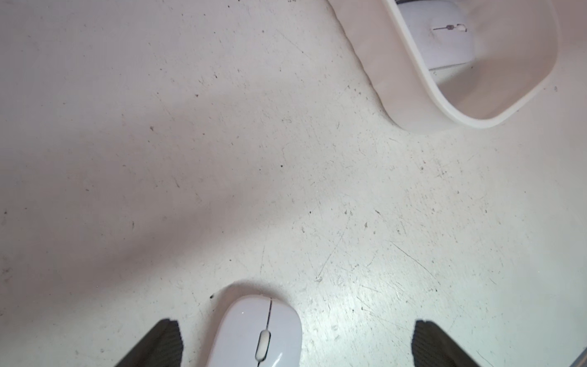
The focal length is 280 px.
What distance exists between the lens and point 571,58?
0.330 m

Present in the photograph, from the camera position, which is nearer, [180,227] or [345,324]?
[180,227]

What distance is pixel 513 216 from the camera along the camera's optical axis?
0.273m

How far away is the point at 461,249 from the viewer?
0.817 ft

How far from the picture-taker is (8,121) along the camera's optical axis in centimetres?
16.5

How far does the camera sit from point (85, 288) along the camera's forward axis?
16.8 cm

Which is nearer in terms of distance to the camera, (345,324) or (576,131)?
(345,324)

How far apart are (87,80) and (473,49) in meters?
0.313

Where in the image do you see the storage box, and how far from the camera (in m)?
(388, 64), 0.200 m

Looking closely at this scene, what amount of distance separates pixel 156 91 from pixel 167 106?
0.011 metres

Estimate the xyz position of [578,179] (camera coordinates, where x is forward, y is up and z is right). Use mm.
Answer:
(310, 4, 335)

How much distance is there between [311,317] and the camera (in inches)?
8.01

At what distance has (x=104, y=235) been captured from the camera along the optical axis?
0.173 meters

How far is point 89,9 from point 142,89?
5.6 centimetres

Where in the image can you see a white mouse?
(440, 38)

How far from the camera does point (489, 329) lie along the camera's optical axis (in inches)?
9.82

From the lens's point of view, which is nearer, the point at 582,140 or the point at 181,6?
the point at 181,6

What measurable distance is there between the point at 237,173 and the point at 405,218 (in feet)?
0.477

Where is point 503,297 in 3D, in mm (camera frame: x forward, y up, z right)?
(258, -102, 202)
